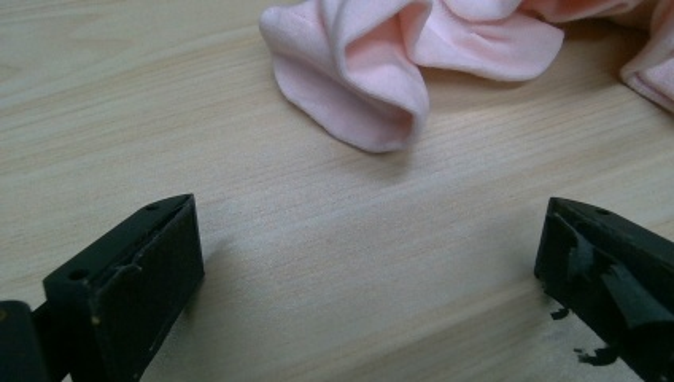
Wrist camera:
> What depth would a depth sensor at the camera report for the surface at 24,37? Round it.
I'd say 14 centimetres.
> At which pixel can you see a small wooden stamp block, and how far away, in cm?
I can't spot any small wooden stamp block.
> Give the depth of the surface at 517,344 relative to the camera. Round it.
Close to 9 centimetres.
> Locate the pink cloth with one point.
382,72
